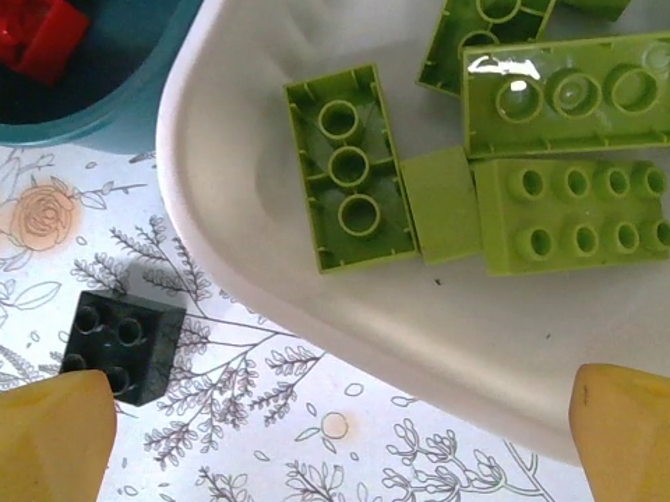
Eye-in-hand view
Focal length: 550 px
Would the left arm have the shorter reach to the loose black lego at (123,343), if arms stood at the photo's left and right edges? yes
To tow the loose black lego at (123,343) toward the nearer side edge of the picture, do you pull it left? yes
